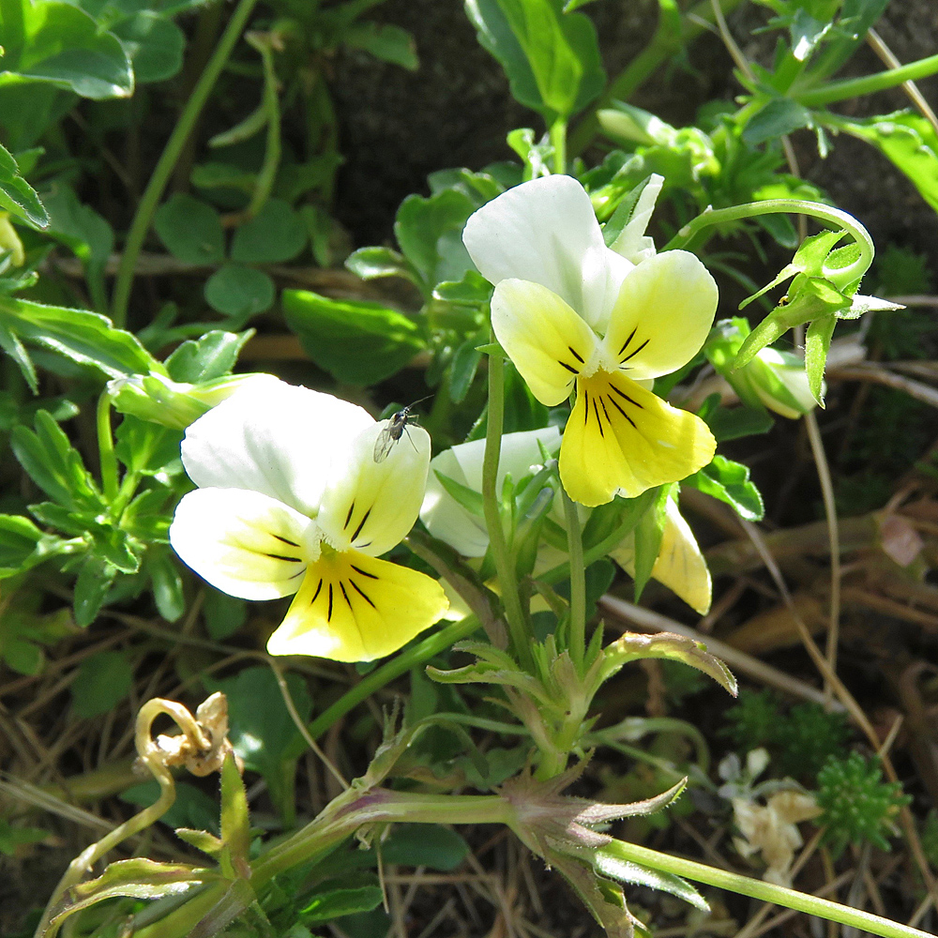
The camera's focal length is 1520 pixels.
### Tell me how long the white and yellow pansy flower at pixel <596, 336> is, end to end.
2.0 cm

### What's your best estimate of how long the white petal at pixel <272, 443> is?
1.2 cm

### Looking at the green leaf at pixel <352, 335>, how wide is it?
0.7 cm

